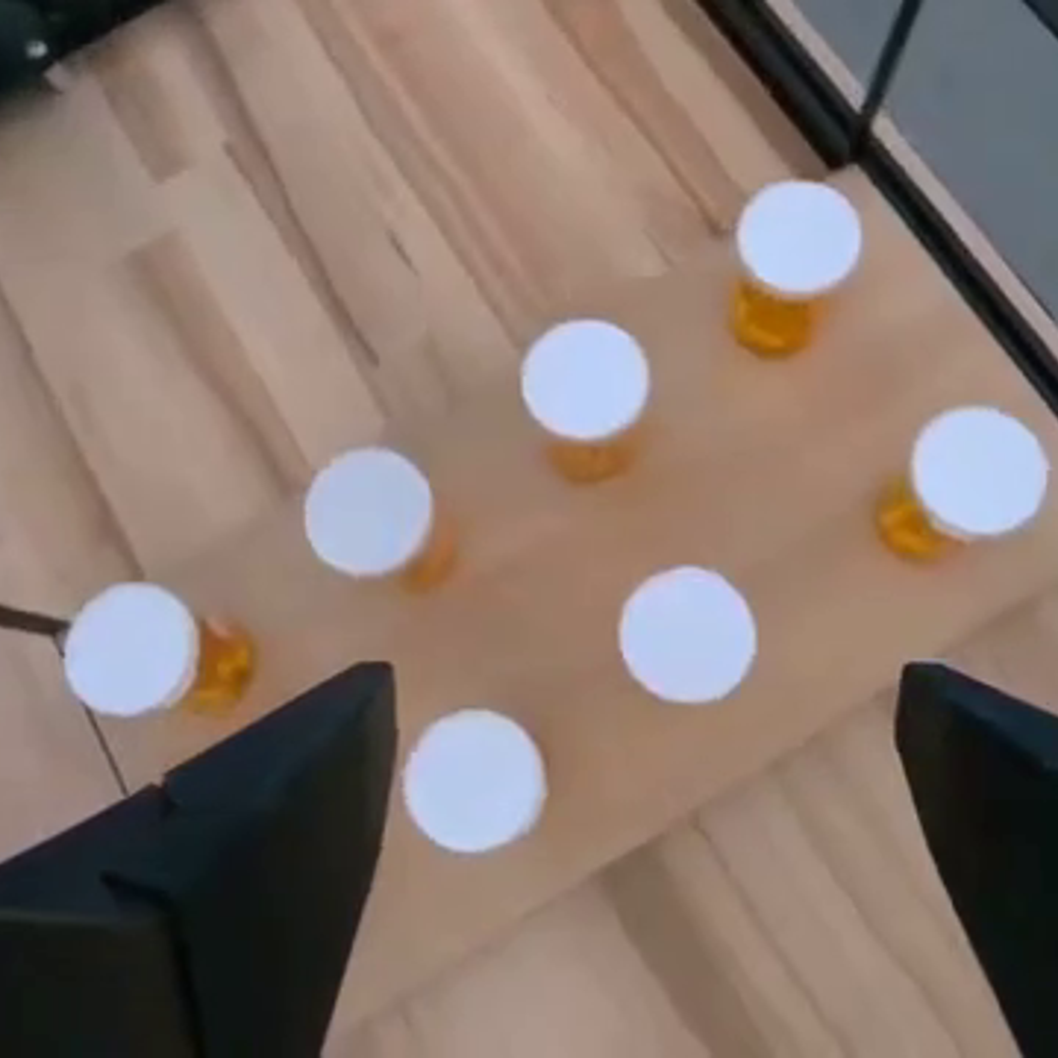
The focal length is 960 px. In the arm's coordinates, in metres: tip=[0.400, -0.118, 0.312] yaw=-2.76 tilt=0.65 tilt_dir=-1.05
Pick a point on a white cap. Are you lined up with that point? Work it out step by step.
White cap: pixel (689, 633)
Spot straight below the gripper: (666, 777)
Offset right in the image ≈ 0.008 m
Offset up in the image ≈ 0.044 m
Image right, in the arm's axes = (cos(yaw), sin(yaw)) = (cos(-2.76), sin(-2.76)) = (-0.928, -0.372)
Image up, in the arm's axes = (-sin(yaw), cos(yaw)) = (0.372, -0.928)
Move = offset right · image right + offset up · image up = 0.008 · (-0.928, -0.372) + 0.044 · (0.372, -0.928) = (0.009, -0.044) m
New position = tip + move = (0.400, -0.118) + (0.009, -0.044) = (0.409, -0.162) m
Distance to move = √(0.009² + (-0.044)²) = 0.045 m
Lined up (within 0.02 m)? 0.045 ≥ 0.02, so no
